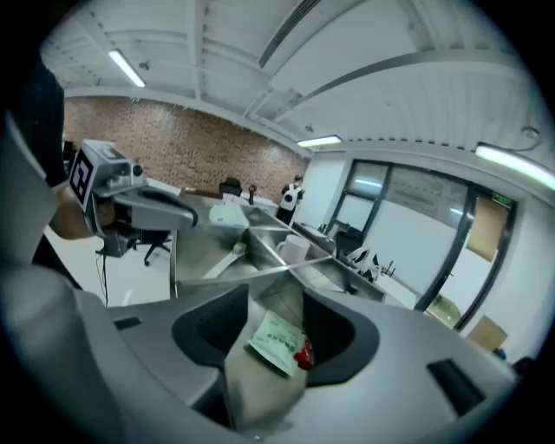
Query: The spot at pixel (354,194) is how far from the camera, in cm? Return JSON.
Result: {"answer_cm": 279.0}
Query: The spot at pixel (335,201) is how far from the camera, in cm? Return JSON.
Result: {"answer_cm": 300.7}
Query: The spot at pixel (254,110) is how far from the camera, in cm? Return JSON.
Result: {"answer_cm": 216.3}
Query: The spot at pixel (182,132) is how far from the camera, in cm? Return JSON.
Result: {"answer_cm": 233.3}
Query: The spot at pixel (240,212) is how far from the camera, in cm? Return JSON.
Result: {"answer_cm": 63.5}
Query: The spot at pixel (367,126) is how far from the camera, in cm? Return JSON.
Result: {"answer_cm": 177.8}
